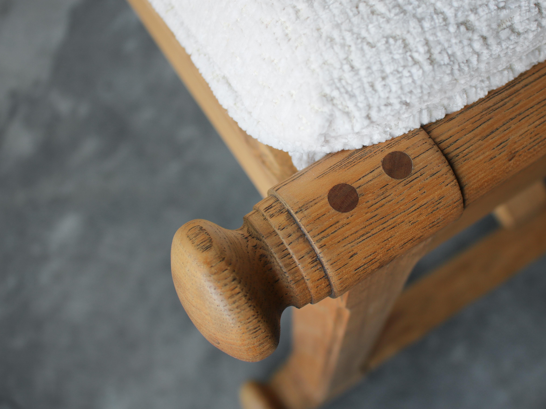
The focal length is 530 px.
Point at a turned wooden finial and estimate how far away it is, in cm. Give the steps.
Location: (311, 239)
Opposite edges: (186, 310), (445, 162)
Span in pixels = √((445 − 186)² + (310 − 162)²) = 298 px
Actual span ≈ 10.5 cm
Distance = focal length × actual span / span in pixels = 530 × 10.5 / 298 = 18.7 cm
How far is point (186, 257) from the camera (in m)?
0.179
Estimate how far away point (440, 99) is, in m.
0.209
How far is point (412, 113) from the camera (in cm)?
20.4
